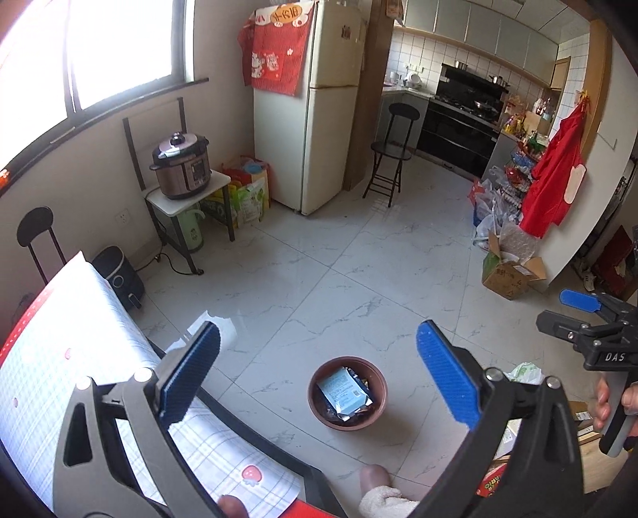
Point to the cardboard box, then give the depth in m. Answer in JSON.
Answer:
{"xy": [512, 274], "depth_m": 1.206}

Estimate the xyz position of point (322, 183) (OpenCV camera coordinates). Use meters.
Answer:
(0.019, -0.483, 1.582)

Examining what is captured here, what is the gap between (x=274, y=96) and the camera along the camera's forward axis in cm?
117.2

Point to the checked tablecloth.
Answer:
(52,358)

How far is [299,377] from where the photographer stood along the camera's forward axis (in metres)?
0.947

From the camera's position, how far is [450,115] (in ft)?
7.116

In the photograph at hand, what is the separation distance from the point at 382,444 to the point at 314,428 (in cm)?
29.3

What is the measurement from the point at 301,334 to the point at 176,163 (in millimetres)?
944

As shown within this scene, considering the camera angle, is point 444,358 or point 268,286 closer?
point 444,358

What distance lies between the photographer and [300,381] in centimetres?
93.5

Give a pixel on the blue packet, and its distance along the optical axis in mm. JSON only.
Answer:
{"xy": [343, 391], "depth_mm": 705}

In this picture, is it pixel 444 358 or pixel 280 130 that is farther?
pixel 280 130

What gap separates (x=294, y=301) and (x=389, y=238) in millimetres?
791

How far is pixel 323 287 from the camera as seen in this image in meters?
1.281

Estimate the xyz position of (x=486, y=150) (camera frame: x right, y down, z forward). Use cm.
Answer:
(192.9, -122.0, 216.2)

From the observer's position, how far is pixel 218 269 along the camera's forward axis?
1289 mm

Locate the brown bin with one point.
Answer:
(314, 404)

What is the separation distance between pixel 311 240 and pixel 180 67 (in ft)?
4.561

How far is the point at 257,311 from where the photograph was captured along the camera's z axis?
1146 mm

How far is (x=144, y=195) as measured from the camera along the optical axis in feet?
3.432

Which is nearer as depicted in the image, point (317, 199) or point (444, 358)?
point (444, 358)
